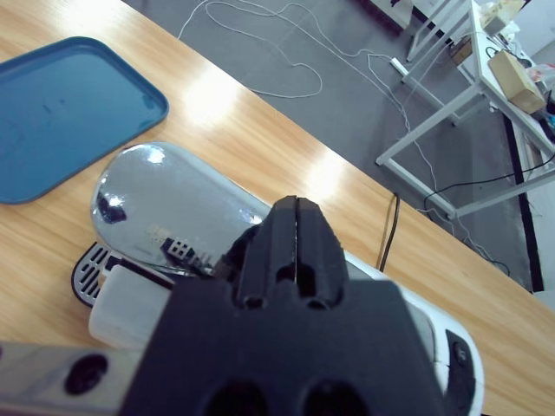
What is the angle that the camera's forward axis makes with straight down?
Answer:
35 deg
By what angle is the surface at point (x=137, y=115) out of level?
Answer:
1 deg
